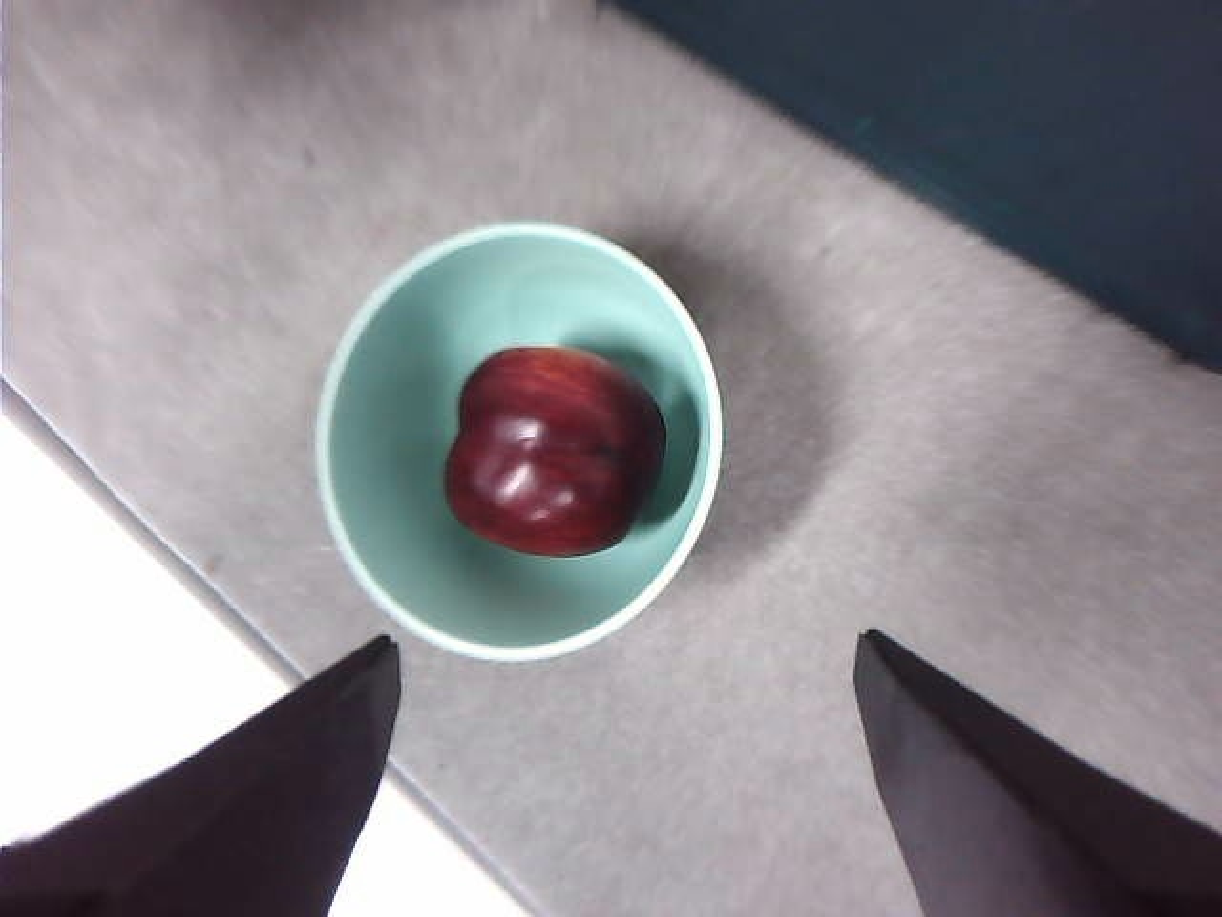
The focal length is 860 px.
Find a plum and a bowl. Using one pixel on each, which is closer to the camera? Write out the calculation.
Plum: at (552, 447), depth ≈ 23.3 cm
Bowl: at (390, 545), depth ≈ 26.6 cm
Comparison: 23.3 < 26.6
Answer: plum
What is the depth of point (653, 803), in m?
0.275
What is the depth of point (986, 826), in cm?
8.6
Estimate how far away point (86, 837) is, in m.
0.074
